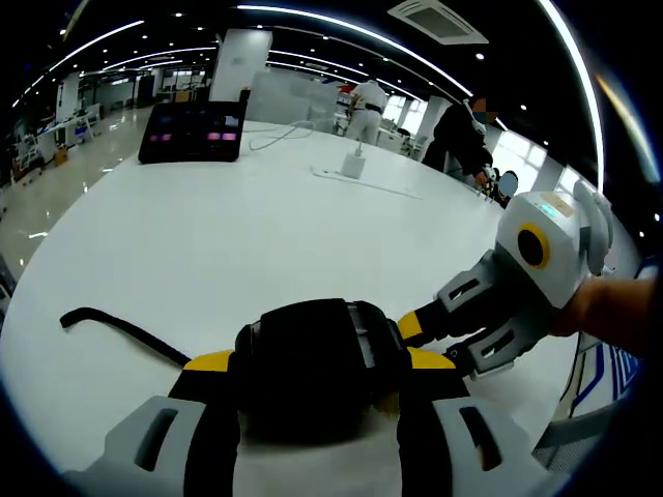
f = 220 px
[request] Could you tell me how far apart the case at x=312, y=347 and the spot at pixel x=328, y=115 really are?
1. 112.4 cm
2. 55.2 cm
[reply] 1
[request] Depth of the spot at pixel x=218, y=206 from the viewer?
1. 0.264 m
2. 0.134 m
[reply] 1
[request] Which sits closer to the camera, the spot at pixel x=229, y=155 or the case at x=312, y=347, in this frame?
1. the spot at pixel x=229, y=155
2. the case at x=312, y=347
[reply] 2
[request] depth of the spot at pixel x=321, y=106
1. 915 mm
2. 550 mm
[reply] 1
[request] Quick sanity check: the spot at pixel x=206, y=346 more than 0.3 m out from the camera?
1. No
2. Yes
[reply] 1
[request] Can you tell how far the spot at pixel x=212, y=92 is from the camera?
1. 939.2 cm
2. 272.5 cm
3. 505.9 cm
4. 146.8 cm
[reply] 2
